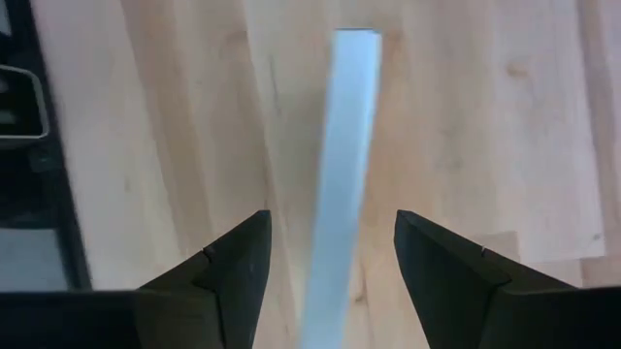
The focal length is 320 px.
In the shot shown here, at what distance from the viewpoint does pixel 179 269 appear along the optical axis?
0.215 ft

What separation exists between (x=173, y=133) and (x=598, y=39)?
24.6cm

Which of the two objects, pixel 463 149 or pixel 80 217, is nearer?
pixel 463 149

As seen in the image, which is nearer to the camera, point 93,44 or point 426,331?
point 426,331

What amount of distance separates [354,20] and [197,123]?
0.374ft

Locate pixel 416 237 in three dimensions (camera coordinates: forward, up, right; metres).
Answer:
(0.088, -0.018, 0.031)

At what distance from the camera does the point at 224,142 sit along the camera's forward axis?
19.9 centimetres

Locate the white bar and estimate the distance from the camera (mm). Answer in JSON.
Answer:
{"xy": [342, 165], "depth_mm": 101}

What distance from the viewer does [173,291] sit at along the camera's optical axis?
2.22 inches

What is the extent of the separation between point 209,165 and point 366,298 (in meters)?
0.129

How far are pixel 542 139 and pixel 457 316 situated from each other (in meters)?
0.148

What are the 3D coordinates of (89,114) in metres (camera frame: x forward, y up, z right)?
(0.212, 0.040, -0.147)

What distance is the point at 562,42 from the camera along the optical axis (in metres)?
0.166

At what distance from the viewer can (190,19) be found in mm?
196

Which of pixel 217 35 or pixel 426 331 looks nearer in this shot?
pixel 426 331

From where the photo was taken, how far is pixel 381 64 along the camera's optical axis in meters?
0.181

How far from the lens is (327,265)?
0.105 m

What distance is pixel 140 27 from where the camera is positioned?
20.2 cm
